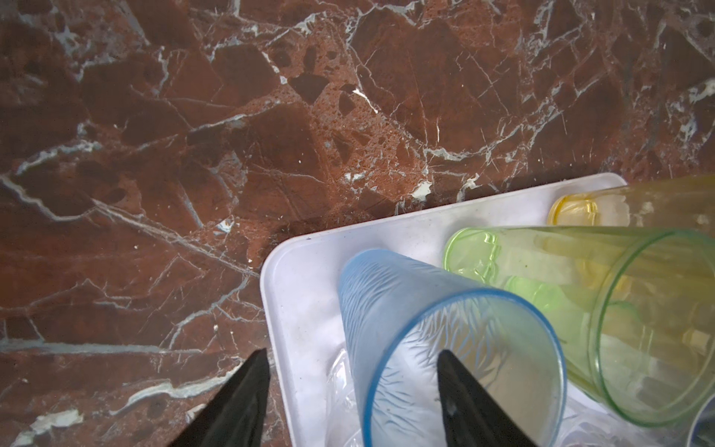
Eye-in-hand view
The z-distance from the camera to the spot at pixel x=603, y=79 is 10.5 in.
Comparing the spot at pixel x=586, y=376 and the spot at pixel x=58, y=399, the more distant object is the spot at pixel x=58, y=399.
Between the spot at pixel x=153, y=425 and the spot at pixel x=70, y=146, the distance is 8.3 in.
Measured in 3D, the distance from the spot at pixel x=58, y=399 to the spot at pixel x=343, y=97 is 12.3 in.
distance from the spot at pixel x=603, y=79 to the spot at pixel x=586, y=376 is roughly 12.1 in
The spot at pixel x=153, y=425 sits 8.0 in from the camera.
